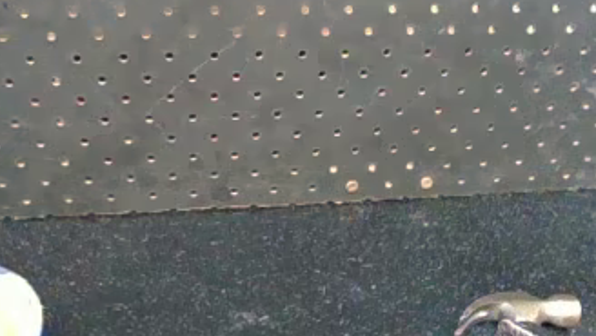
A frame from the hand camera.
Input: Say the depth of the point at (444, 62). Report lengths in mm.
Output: 370 millimetres.
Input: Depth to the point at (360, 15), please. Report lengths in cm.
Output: 34.4 centimetres.
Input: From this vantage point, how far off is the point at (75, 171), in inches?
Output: 14.0 inches.
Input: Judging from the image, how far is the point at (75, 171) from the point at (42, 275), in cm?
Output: 6.7 centimetres.
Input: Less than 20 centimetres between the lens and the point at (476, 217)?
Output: No.
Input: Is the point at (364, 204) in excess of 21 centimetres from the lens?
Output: Yes.
